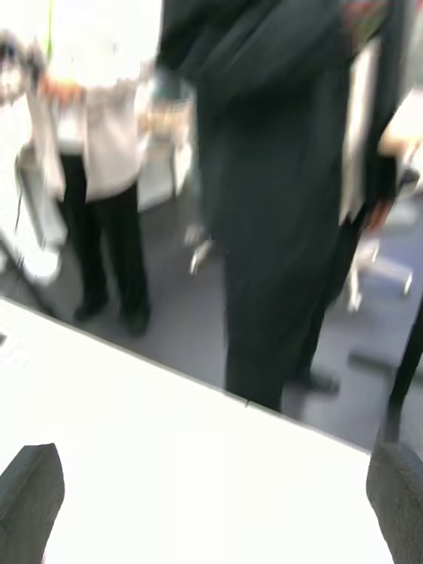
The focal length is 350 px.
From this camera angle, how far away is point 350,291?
1.902m

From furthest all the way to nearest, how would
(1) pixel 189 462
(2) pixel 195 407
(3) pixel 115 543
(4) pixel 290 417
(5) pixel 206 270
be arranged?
(5) pixel 206 270
(4) pixel 290 417
(2) pixel 195 407
(1) pixel 189 462
(3) pixel 115 543

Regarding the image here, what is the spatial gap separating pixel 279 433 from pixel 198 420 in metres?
0.107

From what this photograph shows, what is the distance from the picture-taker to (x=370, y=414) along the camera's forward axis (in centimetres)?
132.0

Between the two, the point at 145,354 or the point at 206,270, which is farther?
the point at 206,270

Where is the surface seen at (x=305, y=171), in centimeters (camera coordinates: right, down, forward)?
(14.8, -16.9, 52.1)

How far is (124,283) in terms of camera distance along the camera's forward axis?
1624mm

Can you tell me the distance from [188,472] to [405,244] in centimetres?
257.7

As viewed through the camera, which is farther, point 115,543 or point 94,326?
point 94,326

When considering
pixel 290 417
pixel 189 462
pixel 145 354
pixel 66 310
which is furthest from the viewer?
pixel 66 310

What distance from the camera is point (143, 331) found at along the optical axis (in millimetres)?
1739

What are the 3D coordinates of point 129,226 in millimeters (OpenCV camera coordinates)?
(-334, -241, 1485)

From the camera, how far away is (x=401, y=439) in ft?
4.038

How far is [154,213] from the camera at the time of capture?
10.036 feet

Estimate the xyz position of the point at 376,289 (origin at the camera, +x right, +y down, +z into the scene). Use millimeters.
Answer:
(1004, 37, 2041)

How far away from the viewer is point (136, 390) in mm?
514

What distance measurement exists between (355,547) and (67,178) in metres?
1.390

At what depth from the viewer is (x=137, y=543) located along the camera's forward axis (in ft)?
1.130

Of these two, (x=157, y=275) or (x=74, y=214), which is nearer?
(x=74, y=214)

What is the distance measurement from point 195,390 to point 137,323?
1.259 meters

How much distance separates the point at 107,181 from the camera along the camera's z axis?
4.389 ft

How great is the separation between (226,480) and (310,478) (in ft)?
0.318

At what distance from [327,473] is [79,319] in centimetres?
166.3
